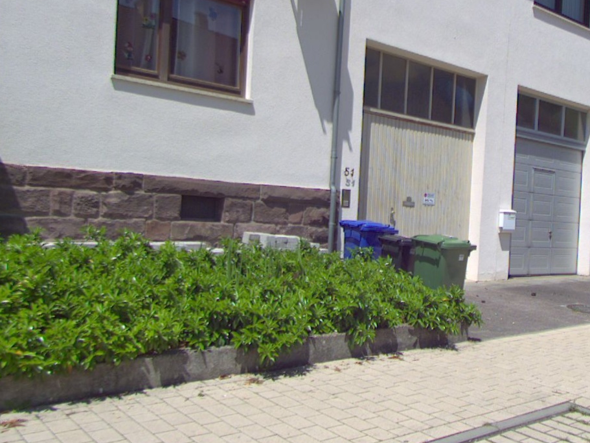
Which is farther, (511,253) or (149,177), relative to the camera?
(511,253)

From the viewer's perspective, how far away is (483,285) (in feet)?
35.9

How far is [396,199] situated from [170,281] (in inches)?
218

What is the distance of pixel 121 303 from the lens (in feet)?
16.6

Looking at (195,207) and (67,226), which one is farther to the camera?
(195,207)

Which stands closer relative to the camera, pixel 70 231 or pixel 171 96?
pixel 70 231

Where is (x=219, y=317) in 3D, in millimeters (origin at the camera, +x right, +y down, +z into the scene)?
(-607, 767, 5427)

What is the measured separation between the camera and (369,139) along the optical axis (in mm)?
10288

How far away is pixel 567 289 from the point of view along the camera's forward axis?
36.4 ft

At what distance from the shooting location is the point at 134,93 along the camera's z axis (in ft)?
25.7

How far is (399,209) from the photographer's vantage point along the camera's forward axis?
10.7 metres

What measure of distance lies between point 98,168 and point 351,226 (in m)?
3.29

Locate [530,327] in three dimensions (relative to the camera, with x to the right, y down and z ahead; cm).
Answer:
(298, 130, 783)

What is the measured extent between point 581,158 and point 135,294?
11611 millimetres

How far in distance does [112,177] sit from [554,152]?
9503 mm

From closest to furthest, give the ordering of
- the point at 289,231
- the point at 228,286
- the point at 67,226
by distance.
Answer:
the point at 228,286 → the point at 67,226 → the point at 289,231

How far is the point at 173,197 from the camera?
8077 millimetres

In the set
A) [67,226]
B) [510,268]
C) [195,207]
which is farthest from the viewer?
[510,268]

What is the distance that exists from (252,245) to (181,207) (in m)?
0.99

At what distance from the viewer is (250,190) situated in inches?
342

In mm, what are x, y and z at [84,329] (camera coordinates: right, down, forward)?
(-1459, 733, 4720)

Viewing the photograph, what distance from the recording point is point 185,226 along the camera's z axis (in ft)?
26.8

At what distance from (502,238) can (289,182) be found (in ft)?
16.3
